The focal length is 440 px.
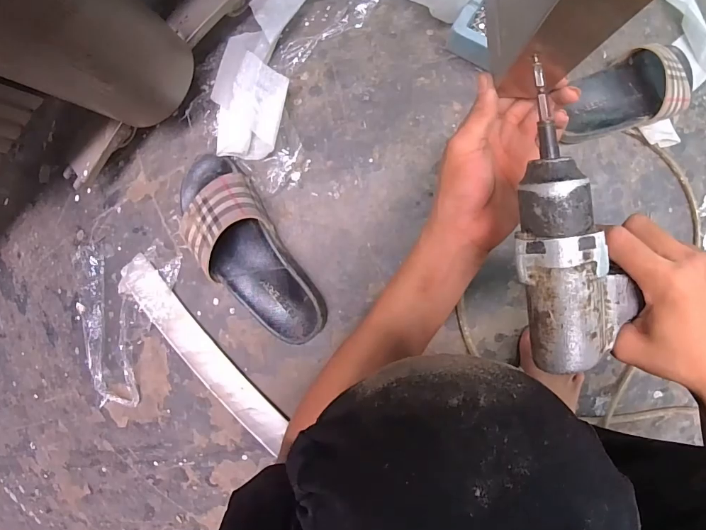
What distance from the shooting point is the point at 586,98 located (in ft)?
1.513

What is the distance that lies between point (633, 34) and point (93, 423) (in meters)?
1.027

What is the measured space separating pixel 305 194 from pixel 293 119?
98mm

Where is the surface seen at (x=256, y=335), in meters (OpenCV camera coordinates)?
(-0.130, 0.090, 0.564)

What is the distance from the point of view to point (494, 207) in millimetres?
301

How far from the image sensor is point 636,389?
1.697ft

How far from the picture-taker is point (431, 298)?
1.056 ft

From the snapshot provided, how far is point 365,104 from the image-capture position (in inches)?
20.72

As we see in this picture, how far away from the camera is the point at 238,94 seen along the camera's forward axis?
48.6 centimetres

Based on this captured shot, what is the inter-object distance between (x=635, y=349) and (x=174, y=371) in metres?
0.572

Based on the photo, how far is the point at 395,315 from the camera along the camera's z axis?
326mm

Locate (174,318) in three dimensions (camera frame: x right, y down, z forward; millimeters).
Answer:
(-247, 68, 560)

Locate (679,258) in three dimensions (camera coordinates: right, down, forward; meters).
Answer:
(0.193, -0.006, 0.208)

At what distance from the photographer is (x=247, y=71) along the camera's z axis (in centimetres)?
47.8

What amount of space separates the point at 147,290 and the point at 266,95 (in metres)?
0.298

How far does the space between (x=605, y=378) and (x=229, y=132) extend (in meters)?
0.596

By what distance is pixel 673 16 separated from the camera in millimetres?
472
